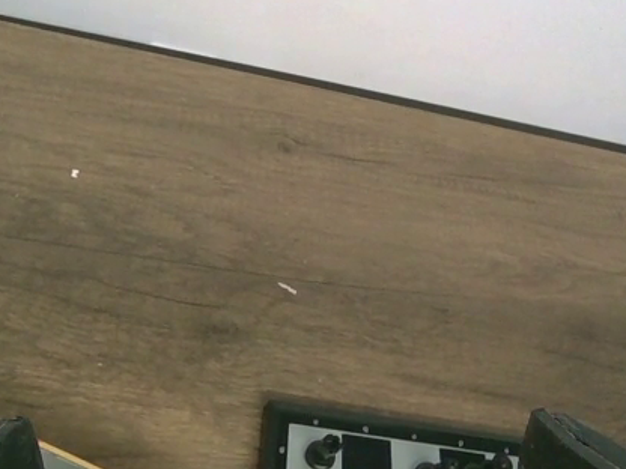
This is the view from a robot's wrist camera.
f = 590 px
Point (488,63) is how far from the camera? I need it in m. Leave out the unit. 0.604
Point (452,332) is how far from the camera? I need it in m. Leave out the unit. 0.447
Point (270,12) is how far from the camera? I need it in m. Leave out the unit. 0.550
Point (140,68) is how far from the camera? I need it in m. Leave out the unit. 0.525
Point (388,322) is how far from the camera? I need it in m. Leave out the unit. 0.436
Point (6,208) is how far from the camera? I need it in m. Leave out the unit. 0.401
